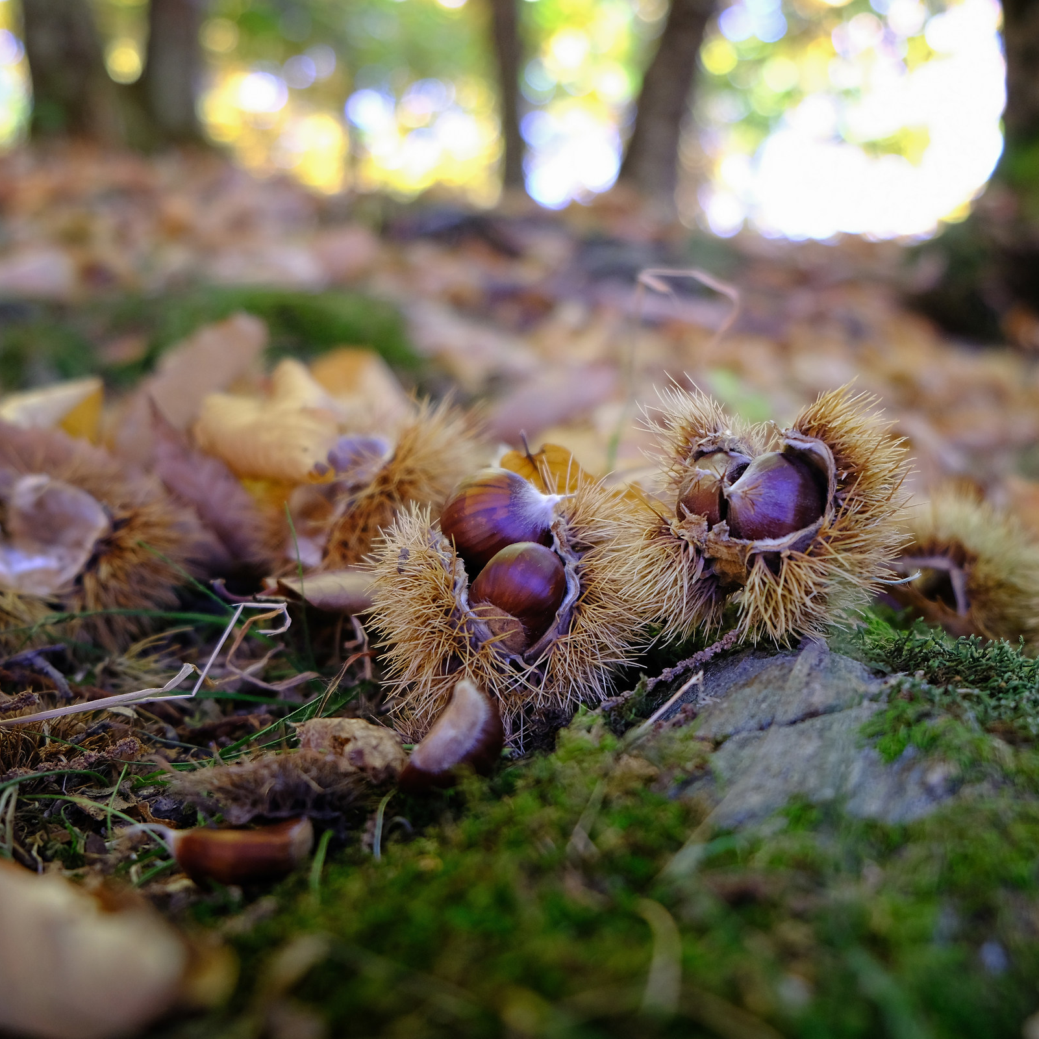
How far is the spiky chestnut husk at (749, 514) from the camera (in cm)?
37.2
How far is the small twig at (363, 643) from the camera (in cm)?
34.7
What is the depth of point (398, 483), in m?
0.41
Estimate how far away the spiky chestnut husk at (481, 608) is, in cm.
33.3
